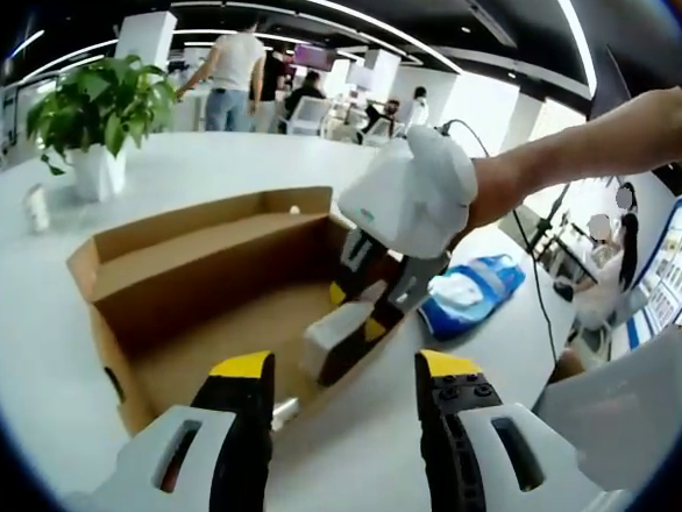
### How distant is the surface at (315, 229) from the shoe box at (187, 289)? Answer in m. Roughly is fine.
Just about 0.17 m.

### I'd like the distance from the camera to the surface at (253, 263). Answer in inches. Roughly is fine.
Maybe 10 in.

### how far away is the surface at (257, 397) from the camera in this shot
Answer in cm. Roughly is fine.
It's roughly 7 cm from the lens.

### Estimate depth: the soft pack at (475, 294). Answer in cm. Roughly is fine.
Looks like 34 cm.

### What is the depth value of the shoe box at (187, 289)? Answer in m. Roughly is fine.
Looks like 0.20 m.

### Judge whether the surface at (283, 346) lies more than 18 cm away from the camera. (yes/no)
Yes

